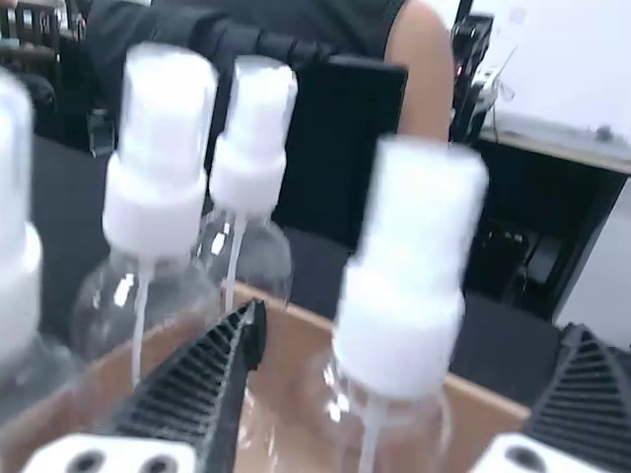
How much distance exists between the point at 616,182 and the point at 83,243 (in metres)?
1.489

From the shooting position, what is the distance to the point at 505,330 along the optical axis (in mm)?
284

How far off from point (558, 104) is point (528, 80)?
0.129 meters

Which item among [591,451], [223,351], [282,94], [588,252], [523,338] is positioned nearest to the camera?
[591,451]

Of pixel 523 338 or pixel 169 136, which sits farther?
pixel 523 338

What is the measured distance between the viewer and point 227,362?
0.100 m

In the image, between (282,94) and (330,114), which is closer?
(282,94)

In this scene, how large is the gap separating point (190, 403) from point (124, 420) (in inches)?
0.49

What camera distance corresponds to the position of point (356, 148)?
0.537 metres

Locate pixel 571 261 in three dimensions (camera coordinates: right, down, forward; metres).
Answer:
(0.849, 0.101, 1.462)

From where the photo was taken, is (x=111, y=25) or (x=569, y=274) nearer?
(x=111, y=25)

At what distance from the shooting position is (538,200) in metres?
1.491

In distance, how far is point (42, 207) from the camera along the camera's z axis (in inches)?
12.60

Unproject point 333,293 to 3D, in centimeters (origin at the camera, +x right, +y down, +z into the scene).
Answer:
(1.5, 4.1, 29.0)

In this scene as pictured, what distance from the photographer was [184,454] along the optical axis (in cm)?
7.6

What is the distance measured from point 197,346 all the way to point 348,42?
1.672 ft

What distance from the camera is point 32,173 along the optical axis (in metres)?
0.361

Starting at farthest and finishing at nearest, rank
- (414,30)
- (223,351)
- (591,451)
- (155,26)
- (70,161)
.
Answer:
(414,30) → (155,26) → (70,161) → (223,351) → (591,451)

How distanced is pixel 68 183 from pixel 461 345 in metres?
0.312

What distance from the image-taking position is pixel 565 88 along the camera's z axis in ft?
4.849

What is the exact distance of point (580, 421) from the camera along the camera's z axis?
8.0 cm

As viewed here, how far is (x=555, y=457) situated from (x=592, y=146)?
1.579m

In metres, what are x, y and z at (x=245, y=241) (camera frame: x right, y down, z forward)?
(-0.020, 0.004, 0.141)
